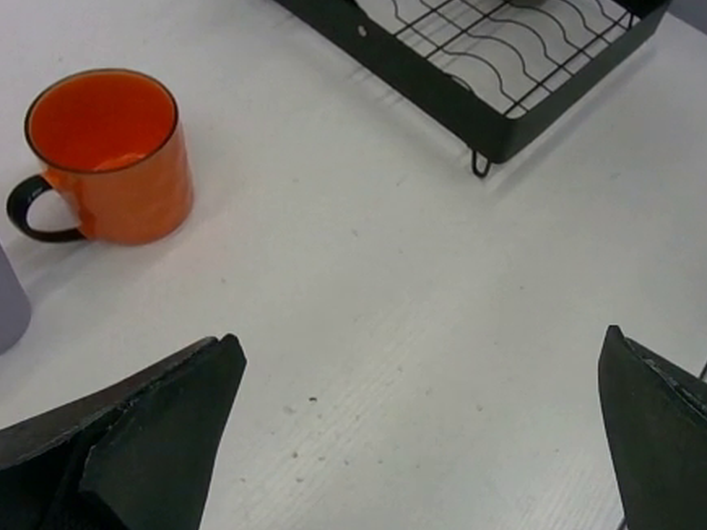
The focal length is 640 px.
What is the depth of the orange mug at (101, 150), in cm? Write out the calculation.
Actual size ~ 11.0 cm
Edge pixels: (98, 240), (105, 71)
Size in the image = sqrt((105 - 98)**2 + (240 - 71)**2) = 169 px
Distance from the camera = focal length * actual size / size in the image = 640 * 11.0 / 169 = 41.7 cm
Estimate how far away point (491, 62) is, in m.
0.586
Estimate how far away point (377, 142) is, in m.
0.527
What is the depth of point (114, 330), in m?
0.407
